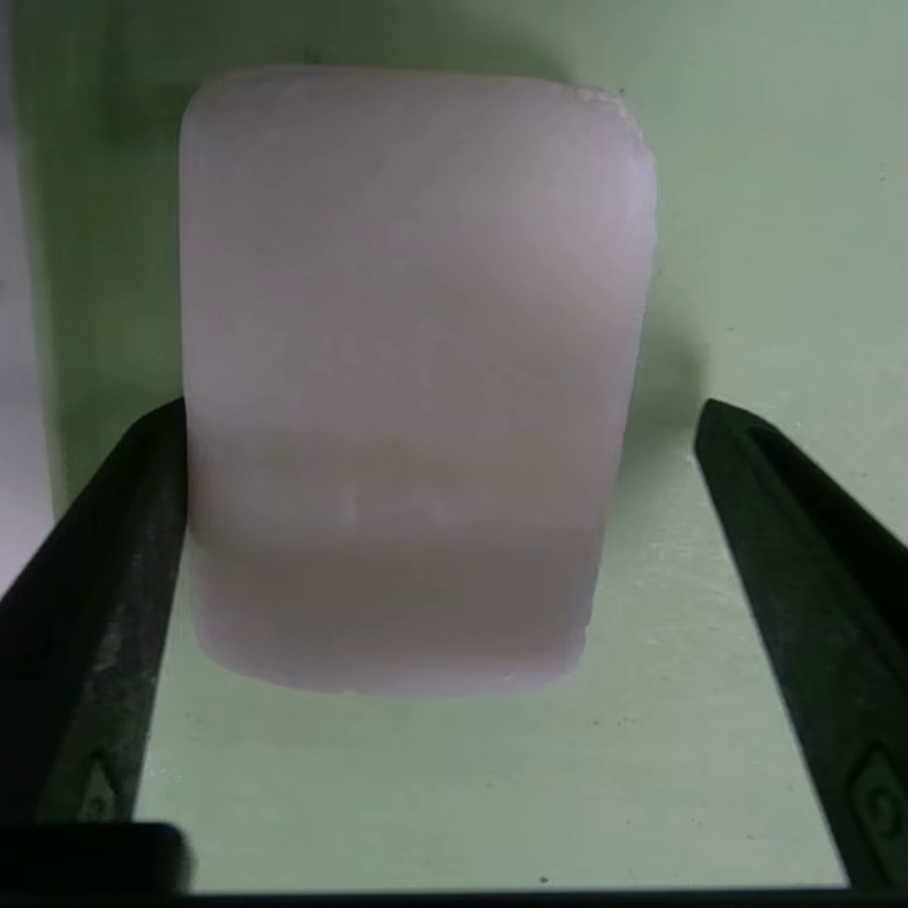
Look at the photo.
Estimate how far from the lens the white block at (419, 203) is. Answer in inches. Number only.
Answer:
3.8
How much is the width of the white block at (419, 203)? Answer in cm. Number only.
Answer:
5.8
